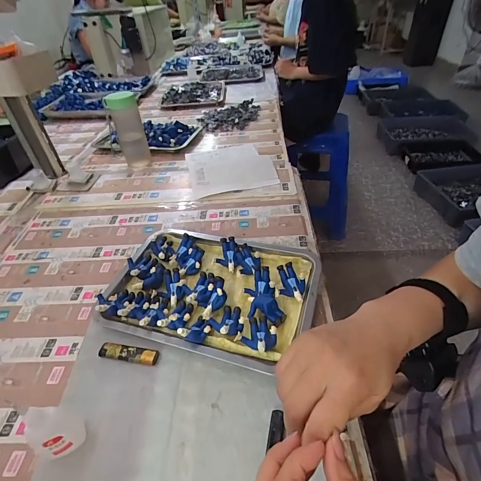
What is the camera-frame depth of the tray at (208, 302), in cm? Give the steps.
Edges: (123, 269), (312, 324)
Physical size across the line of sight ≈ 30.1 cm
Apparent size = sqrt((312 - 123)^2 + (324 - 269)^2) = 197 px
Focal length ≈ 310 px
Distance from the camera = focal length * physical size / apparent size = 310 * 30.1 / 197 = 47.4 cm
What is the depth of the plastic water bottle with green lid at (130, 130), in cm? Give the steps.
Edges: (118, 91), (139, 168)
Physical size across the line of sight ≈ 21.1 cm
Apparent size = sqrt((139 - 118)^2 + (168 - 91)^2) = 80 px
Distance from the camera = focal length * physical size / apparent size = 310 * 21.1 / 80 = 81.8 cm
